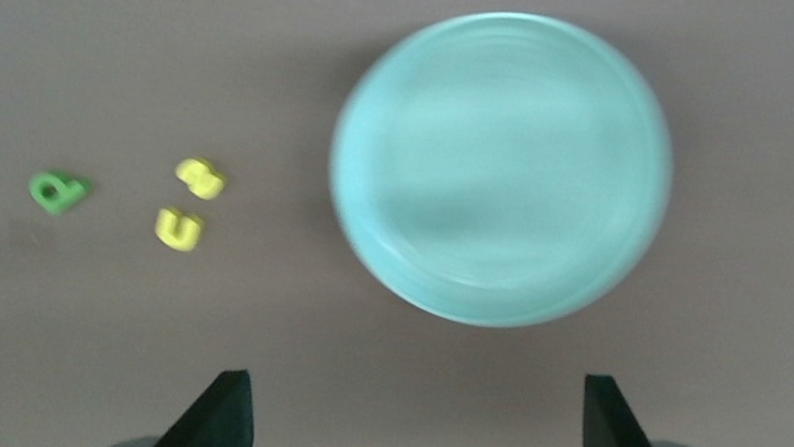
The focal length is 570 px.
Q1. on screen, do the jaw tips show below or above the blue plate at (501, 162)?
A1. Below

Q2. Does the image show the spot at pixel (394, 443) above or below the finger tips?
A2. Below

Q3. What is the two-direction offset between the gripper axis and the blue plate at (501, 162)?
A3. Right 3.9 centimeters / up 5.0 centimeters

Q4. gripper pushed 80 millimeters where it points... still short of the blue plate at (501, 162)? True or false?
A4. True

